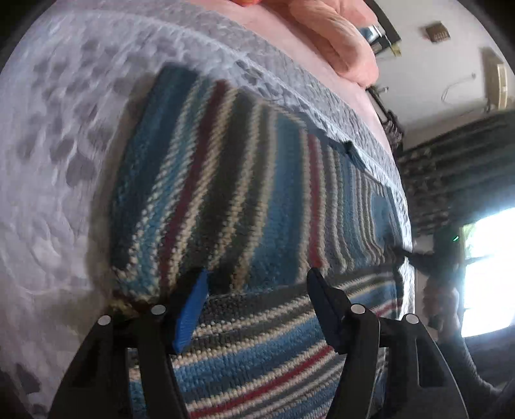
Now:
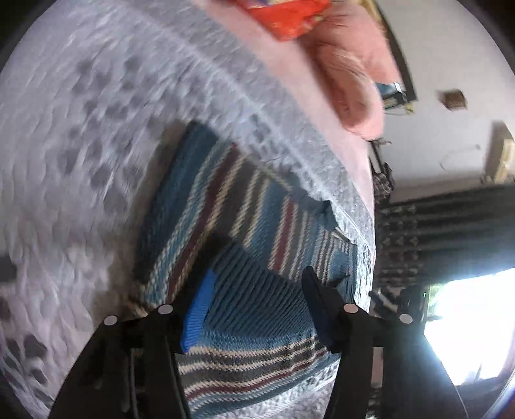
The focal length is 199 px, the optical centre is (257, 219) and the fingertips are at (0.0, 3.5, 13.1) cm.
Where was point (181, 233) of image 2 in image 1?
[167, 184]
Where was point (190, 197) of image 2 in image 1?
[173, 139]
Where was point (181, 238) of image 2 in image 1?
[168, 192]
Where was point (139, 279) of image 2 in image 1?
[115, 263]
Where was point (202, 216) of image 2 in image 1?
[195, 160]
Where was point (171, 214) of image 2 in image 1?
[149, 163]
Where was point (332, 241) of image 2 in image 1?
[367, 182]
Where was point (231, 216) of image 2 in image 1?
[236, 154]
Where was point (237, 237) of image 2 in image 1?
[251, 180]
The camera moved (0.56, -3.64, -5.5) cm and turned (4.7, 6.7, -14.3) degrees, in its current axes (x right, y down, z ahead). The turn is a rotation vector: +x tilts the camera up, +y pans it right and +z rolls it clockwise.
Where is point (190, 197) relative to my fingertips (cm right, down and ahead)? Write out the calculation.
Same point in image 1: (173, 139)
Lens distortion: too large to triangulate
Depth by eye ≈ 16.6 cm
Right of the camera ≈ -5.9 cm
Down from the camera ≈ -2.0 cm
From the fingertips = (right, down, depth) − fingertips = (-5.9, -2.0, 16.6) − (0.0, 3.5, 13.1) = (-5.9, -5.5, 3.5) cm
Is that point where the fingertips would close? no
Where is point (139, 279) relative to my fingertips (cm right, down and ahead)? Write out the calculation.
Same point in image 1: (115, 263)
Lens distortion: noticeable, but triangulation still works here
Without the rotation = (115, 263) rotated by (-4.7, -6.7, 14.3) degrees = (64, 241)
Shift in x = 64 − 139 = -75 px
Pixels from centre = 64 − 257 = -193 px
Depth = (focal length × move right − pixels from centre × move ahead) ÷ shift = (199 × 0.56 − (-193) × (-5.5)) ÷ (-75) = (111.44 − 1061.5) ÷ (-75) = -950.06 ÷ (-75) = 12.7 cm
Right of the camera ≈ -9.0 cm
Down from the camera ≈ 4.6 cm
From the fingertips = (right, down, depth) − fingertips = (-9.0, 4.6, 12.7) − (0.0, 3.5, 13.1) = (-9.0, 1.1, -0.4) cm
Is that point where the fingertips would close? no
